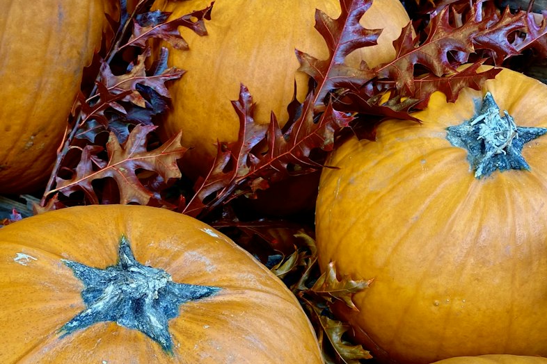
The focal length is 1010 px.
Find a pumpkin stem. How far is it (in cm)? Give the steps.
Pixel: (131, 296)
Edge pixels: (83, 291), (216, 291)
Apparent size = 216 - 83 = 133 px
True size ≈ 9.2 cm
Depth = focal length · true size / apparent size = 1010 · 9.2 / 133 = 69.9 cm
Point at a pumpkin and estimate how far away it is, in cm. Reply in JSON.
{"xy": [467, 223], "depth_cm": 84.0}
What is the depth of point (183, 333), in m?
0.695
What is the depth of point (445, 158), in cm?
86.1
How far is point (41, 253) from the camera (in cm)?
71.5
